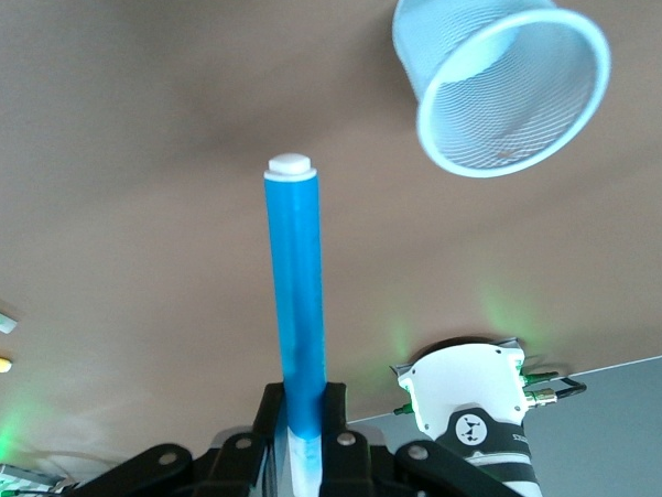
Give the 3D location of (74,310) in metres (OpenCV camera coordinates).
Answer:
(-0.290, 0.070, 0.479)

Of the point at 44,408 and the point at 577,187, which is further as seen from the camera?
the point at 44,408

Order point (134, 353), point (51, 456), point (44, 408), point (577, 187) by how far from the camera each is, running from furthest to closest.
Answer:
point (51, 456) > point (44, 408) > point (134, 353) > point (577, 187)

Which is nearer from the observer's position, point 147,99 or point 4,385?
point 147,99

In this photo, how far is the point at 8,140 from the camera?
1.018 ft

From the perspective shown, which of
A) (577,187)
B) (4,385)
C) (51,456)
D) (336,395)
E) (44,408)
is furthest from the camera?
(51,456)

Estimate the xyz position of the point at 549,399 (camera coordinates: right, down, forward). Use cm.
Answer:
(31.6, 21.9, 61.1)

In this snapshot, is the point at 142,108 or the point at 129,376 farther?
the point at 129,376

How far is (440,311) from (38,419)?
0.698m

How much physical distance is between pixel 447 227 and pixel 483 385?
10.41 inches

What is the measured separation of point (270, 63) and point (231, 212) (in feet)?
0.467

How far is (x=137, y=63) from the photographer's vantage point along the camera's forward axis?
27.4 cm

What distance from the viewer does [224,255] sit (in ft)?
1.390

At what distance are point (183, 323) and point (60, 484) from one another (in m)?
0.831

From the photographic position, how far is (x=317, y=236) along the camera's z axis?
12.6cm

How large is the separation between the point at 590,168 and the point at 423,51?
23.3 centimetres

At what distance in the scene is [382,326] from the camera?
0.553 m

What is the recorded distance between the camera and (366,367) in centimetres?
64.5

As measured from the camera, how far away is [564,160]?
35.8 centimetres

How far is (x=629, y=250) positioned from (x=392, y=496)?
1.559 ft

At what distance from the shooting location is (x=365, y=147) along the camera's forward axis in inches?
13.23

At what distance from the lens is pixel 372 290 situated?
0.487 metres

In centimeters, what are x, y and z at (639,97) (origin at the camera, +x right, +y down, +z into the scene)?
(23.1, -11.3, 31.6)
